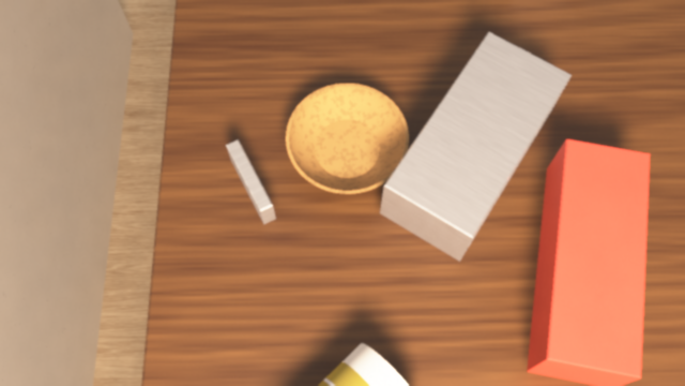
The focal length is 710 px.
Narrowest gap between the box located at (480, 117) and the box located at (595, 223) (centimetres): 1.7
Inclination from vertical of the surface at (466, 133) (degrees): 90
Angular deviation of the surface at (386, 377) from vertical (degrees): 87
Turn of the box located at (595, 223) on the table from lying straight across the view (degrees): 79
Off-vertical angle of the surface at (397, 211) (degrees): 0
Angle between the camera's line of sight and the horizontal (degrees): 68
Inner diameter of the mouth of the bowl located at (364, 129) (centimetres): 7.6
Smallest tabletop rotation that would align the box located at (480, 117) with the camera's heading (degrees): 32
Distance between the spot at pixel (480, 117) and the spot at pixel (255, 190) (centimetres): 14.8
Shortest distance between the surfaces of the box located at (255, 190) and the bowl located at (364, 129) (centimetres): 2.4
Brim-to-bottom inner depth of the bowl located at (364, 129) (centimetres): 1.7
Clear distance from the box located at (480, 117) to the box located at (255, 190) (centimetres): 6.9
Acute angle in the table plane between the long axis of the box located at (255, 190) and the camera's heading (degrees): 28
